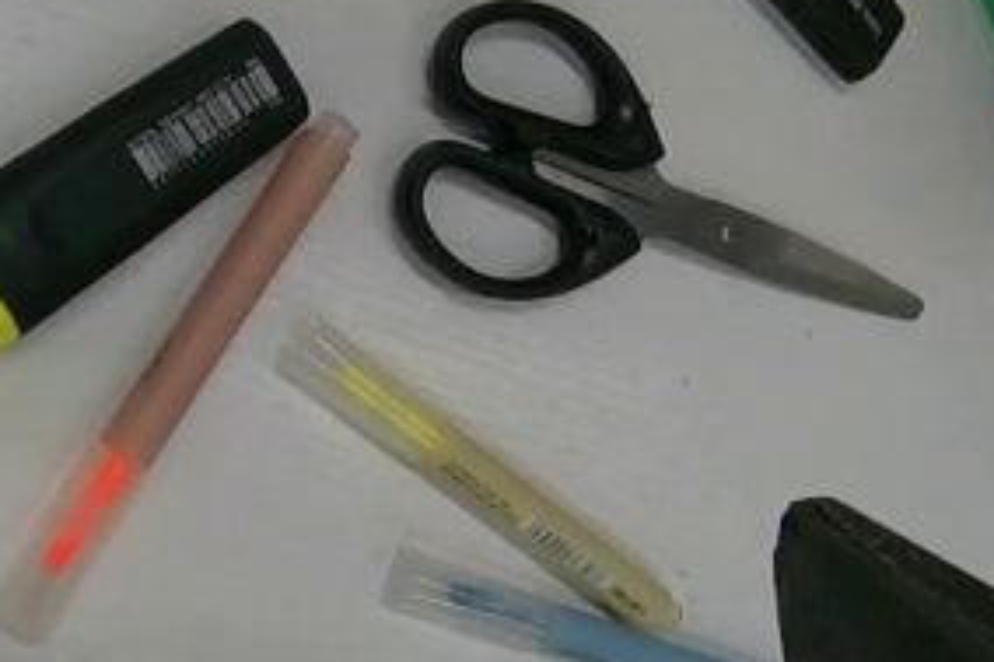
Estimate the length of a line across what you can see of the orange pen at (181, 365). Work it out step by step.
Real size ≈ 12.1 cm
Edge pixels: (5, 630), (345, 120)
Size in the image = √((345 − 5)² + (630 − 120)²) = 613 px
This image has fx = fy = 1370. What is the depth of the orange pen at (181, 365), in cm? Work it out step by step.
Depth = focal length × real size / size in the image = 1370 × 12.1 / 613 = 27.0 cm
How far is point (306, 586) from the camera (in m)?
0.291
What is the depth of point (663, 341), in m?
0.327
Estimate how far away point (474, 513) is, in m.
0.307
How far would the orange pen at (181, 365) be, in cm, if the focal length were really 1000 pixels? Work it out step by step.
Depth = focal length × real size / size in the image = 1000 × 12.1 / 613 = 19.7 cm
